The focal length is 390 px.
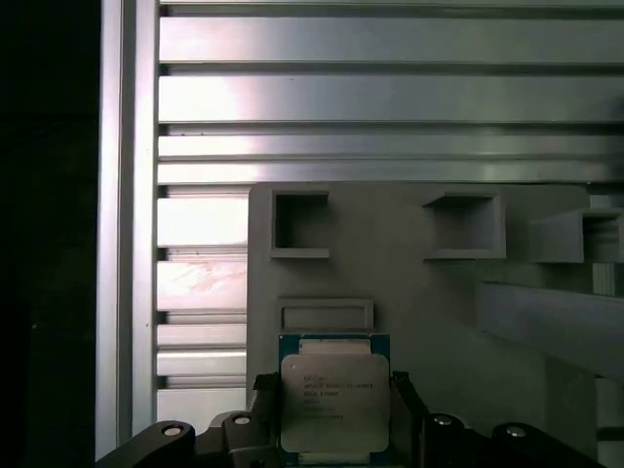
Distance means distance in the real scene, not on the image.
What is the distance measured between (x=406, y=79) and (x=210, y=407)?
24.4 centimetres

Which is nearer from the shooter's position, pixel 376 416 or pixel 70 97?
pixel 376 416

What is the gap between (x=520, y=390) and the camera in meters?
0.24

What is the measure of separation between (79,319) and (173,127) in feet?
3.37

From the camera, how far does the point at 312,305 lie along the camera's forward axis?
0.744ft

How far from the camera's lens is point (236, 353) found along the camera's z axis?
24.2cm

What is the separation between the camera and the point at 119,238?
0.24 metres

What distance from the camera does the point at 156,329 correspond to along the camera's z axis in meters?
0.24

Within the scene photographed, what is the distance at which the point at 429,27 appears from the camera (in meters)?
0.26

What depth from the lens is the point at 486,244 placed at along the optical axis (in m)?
0.21

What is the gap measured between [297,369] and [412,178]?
5.97 inches

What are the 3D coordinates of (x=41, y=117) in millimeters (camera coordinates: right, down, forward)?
(-754, -338, 1074)

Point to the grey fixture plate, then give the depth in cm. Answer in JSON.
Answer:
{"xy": [409, 282], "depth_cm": 24.0}

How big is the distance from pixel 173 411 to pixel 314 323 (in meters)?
0.11

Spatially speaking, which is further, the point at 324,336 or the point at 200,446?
the point at 324,336

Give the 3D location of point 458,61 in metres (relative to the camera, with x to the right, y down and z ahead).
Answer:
(0.099, -0.117, 0.254)

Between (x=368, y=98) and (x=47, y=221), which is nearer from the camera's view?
(x=368, y=98)

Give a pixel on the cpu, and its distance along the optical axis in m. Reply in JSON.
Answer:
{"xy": [334, 395], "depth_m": 0.149}

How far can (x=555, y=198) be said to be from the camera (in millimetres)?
247
